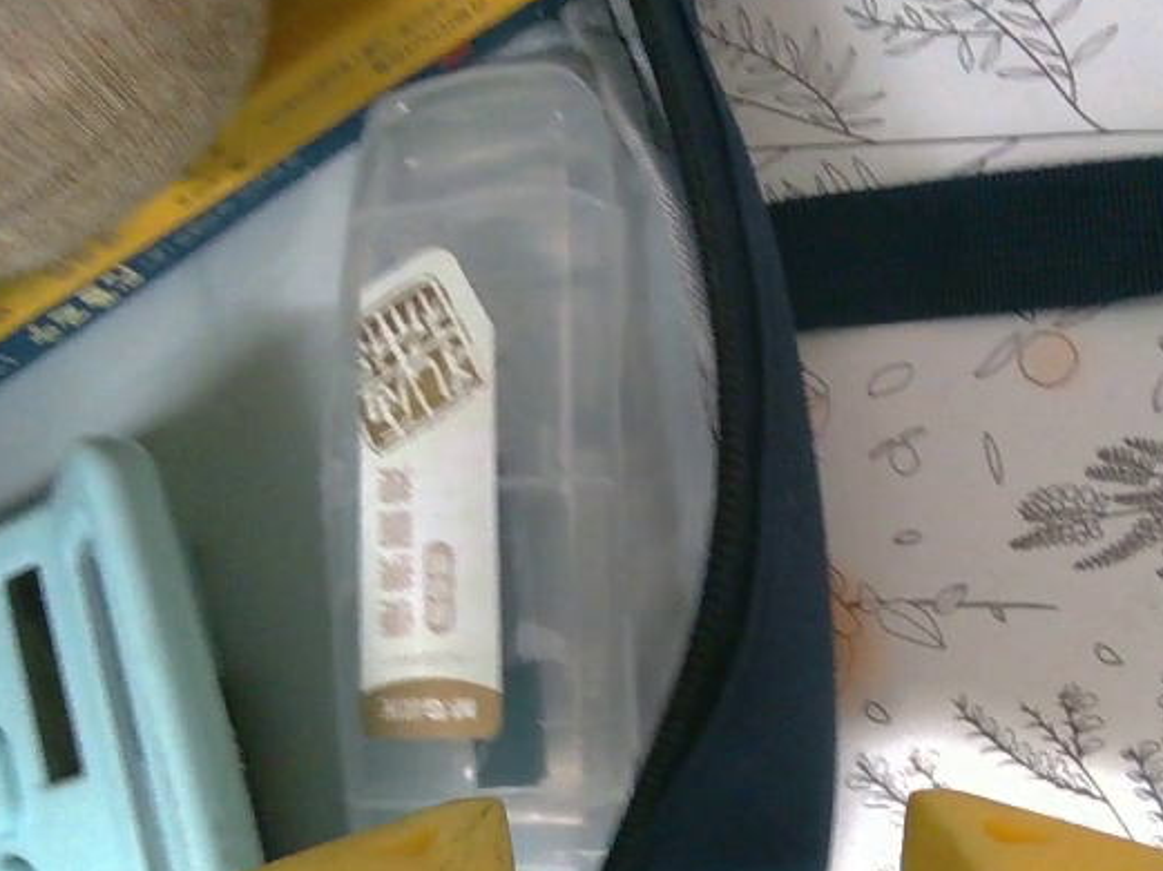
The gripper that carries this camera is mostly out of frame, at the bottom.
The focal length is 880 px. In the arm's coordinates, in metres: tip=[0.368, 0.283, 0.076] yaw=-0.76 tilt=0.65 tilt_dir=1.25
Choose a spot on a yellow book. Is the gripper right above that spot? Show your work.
Yellow book: at (313, 81)
Going straight down, the gripper lands at: (785, 774)
Error right in the picture ~ -0.067 m
Error up in the picture ~ 0.109 m
Picture right, in the arm's axes = (cos(yaw), sin(yaw)) = (cos(-0.76), sin(-0.76)) = (0.725, -0.689)
Picture up, in the arm's axes = (-sin(yaw), cos(yaw)) = (0.689, 0.725)
Move = error right * picture right + error up * picture up = -0.067 * (0.725, -0.689) + 0.109 * (0.689, 0.725) = (0.027, 0.125) m
Goal = tip + move = (0.368, 0.283) + (0.027, 0.125) = (0.395, 0.408) m
Length of the move = sqrt(0.027**2 + 0.125**2) = 0.128 m
Lined up (within 0.02 m)? 0.128 >= 0.02, so no
